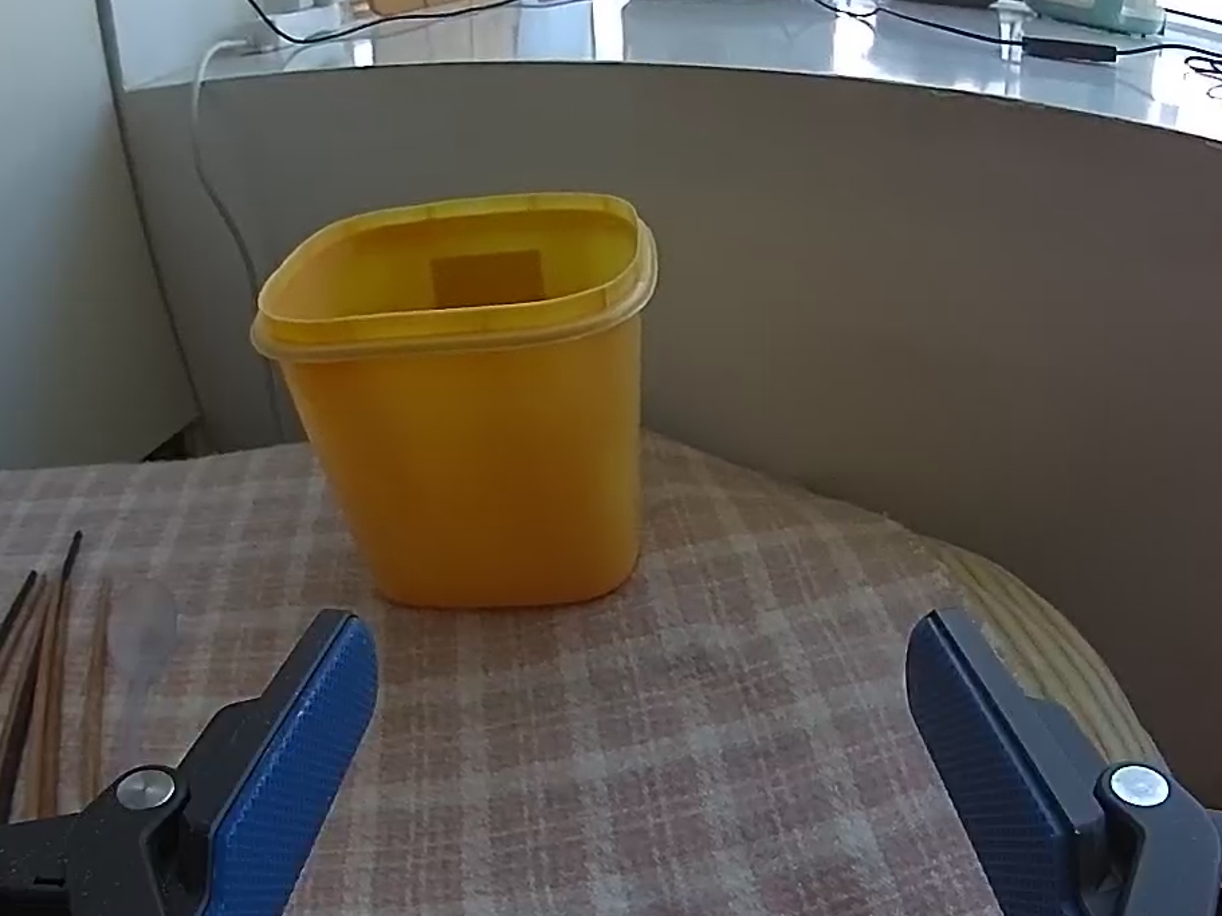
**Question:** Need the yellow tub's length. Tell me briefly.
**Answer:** 17.0 centimeters, roughly.

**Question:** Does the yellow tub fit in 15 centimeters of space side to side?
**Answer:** yes

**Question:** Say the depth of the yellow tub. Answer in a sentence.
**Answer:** The camera is 24.7 centimeters from the yellow tub.

